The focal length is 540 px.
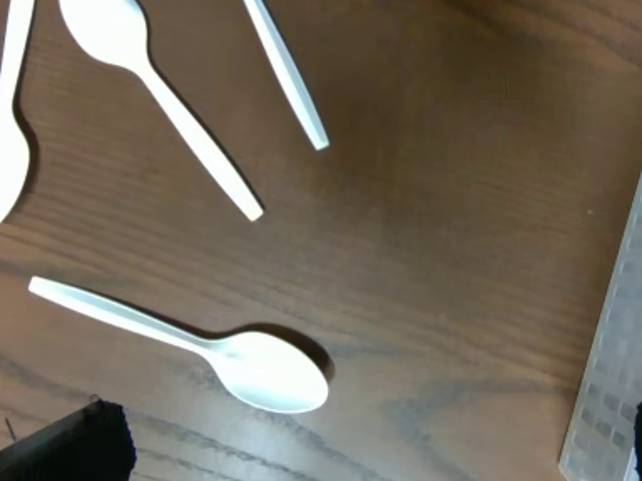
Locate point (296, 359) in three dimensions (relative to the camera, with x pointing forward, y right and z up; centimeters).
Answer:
(29.3, -1.2, -6.4)

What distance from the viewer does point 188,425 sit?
0.298 meters

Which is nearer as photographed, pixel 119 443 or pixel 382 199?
pixel 119 443

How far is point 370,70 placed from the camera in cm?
29.6

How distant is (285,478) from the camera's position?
0.971ft

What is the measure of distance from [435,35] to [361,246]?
0.123 metres

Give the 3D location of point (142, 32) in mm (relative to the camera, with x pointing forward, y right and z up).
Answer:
(301, -94, 112)

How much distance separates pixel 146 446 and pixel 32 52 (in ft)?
0.718

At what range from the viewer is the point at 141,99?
0.988ft

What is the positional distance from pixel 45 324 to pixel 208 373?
89 millimetres

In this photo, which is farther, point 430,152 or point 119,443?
point 430,152

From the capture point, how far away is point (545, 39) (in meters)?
0.292

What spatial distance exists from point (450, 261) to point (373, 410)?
0.091 m

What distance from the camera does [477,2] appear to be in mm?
294

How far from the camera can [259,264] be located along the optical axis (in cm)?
29.7

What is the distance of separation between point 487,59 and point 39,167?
0.249 m

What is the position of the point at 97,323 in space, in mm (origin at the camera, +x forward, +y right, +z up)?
(301, -117, -44)

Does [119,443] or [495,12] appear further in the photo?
[495,12]

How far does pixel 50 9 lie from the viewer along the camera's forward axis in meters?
0.304

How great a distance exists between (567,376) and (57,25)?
1.104 feet

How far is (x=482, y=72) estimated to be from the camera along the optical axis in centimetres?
29.3
